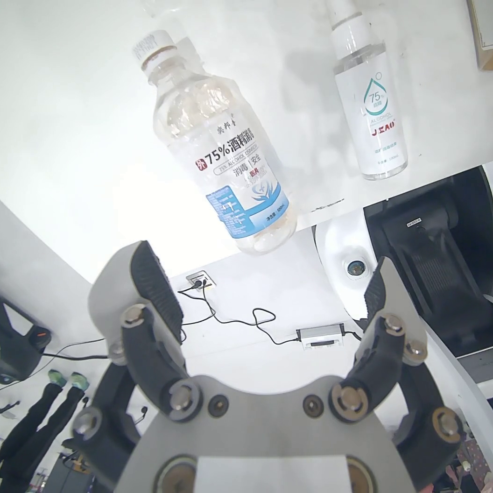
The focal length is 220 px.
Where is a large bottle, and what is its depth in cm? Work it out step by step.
Location: (221, 159)
Opposite edges: (143, 37), (289, 237)
Apparent size = √((289 − 143)² + (237 − 37)²) = 248 px
Actual size ≈ 18.3 cm
Distance from the camera = focal length × actual size / apparent size = 220 × 18.3 / 248 = 16.2 cm
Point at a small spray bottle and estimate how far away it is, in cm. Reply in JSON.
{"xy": [375, 108], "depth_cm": 15.9}
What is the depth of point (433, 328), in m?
0.62
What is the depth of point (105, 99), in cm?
19.1
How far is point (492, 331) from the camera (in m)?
0.57
